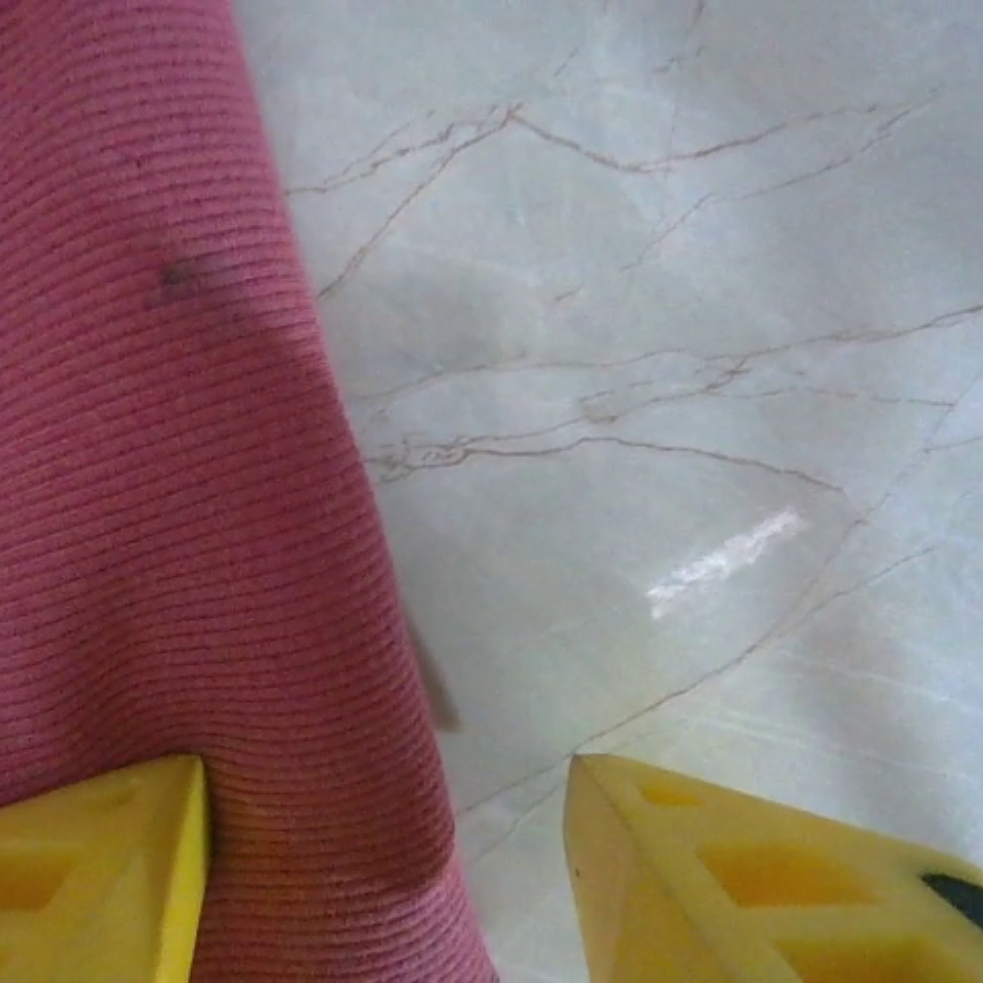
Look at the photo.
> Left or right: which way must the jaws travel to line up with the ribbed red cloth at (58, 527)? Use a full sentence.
Compared with the jaws, the ribbed red cloth at (58, 527) is off to the left.
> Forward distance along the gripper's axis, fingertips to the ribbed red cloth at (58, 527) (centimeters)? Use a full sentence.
Along where the gripper points, the separation between its tips and the ribbed red cloth at (58, 527) is 0.6 centimeters.
